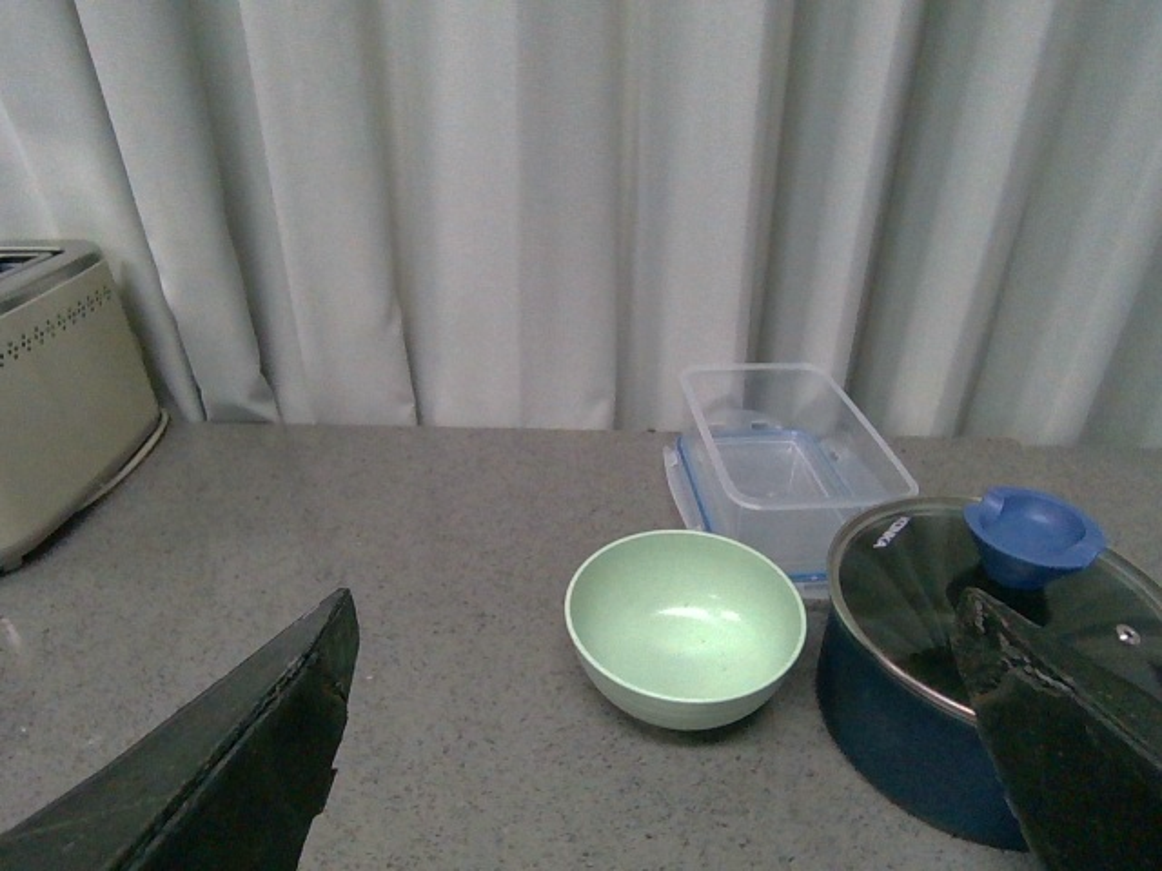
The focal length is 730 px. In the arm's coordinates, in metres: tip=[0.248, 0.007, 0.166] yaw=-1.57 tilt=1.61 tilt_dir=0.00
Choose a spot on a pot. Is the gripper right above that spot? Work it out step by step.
Pot: at (890, 690)
Spot straight below the gripper: below the image
Offset right in the image ≈ 0.133 m
Offset up in the image ≈ 0.170 m
Image right, in the arm's axes = (cos(yaw), sin(yaw)) = (cos(-1.57), sin(-1.57)) = (0.001, -1.000)
Image up, in the arm's axes = (-sin(yaw), cos(yaw)) = (1.000, 0.001)
Move = offset right * image right + offset up * image up = 0.133 * (0.001, -1.000) + 0.170 * (1.000, 0.001) = (0.170, -0.133) m
New position = tip + move = (0.248, 0.007) + (0.170, -0.133) = (0.418, -0.126) m
Length of the move = sqrt(0.170^2 + (-0.133)^2) = 0.216 m
Lined up (within 0.02 m)? 0.216 >= 0.02, so no
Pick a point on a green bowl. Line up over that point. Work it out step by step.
Green bowl: at (685, 626)
Spot straight below the gripper: below the image
Offset right in the image ≈ 0.050 m
Offset up in the image ≈ 0.277 m
Image right, in the arm's axes = (cos(yaw), sin(yaw)) = (cos(-1.57), sin(-1.57)) = (0.001, -1.000)
Image up, in the arm's axes = (-sin(yaw), cos(yaw)) = (1.000, 0.001)
Move = offset right * image right + offset up * image up = 0.050 * (0.001, -1.000) + 0.277 * (1.000, 0.001) = (0.277, -0.050) m
New position = tip + move = (0.248, 0.007) + (0.277, -0.050) = (0.525, -0.043) m
Length of the move = sqrt(0.277^2 + (-0.050)^2) = 0.281 m
Already lined up (within 0.02 m)? 0.281 >= 0.02, so no
